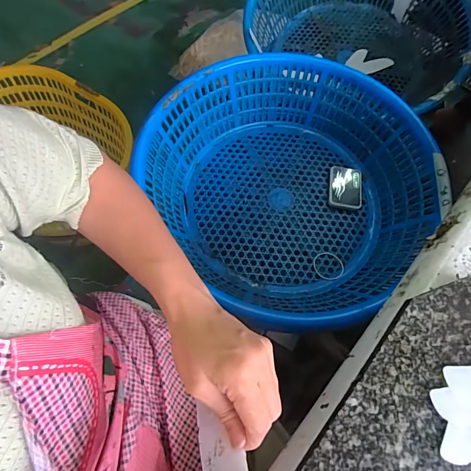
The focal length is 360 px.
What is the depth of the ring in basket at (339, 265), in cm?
67.6
